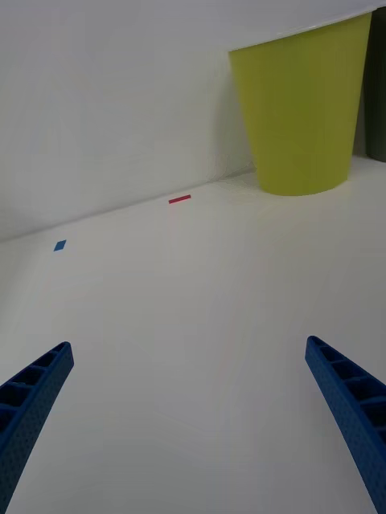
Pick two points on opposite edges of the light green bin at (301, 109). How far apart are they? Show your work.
Real size ≈ 22.9 cm
Edge pixels: (299, 33), (335, 186)
Size in pixels = √((335 - 299)² + (186 - 33)²) = 157 px
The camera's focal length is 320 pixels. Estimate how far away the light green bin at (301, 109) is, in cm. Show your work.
Distance = focal length × real size / size in pixels = 320 × 22.9 / 157 = 46.7 cm
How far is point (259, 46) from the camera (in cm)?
41.0
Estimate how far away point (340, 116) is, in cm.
45.2
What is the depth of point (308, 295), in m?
0.32
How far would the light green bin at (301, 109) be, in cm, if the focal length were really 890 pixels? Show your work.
Distance = focal length × real size / size in pixels = 890 × 22.9 / 157 = 129.8 cm
